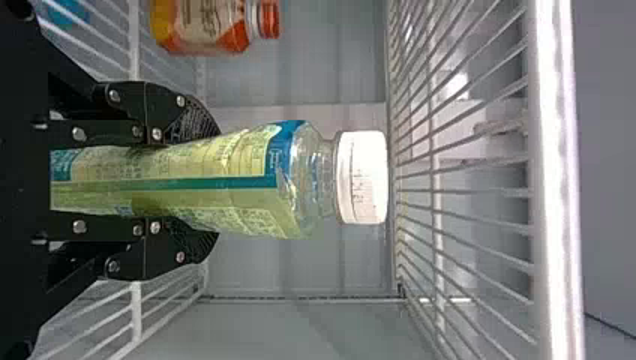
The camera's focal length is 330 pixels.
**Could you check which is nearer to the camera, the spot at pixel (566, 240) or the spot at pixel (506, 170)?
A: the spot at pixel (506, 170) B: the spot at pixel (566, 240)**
B

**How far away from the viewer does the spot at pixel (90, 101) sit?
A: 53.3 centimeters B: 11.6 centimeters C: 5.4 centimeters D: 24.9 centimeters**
B

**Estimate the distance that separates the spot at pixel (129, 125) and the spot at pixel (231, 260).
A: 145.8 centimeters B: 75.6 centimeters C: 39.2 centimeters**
C

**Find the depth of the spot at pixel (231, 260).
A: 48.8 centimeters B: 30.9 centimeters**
A

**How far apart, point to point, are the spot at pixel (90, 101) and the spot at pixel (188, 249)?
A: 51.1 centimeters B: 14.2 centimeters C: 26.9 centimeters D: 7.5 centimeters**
D

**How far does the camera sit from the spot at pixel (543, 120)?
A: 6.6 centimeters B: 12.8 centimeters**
B

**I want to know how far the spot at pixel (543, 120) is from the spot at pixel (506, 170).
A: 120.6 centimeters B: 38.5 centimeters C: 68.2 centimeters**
B

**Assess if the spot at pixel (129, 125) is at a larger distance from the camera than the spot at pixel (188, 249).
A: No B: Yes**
A

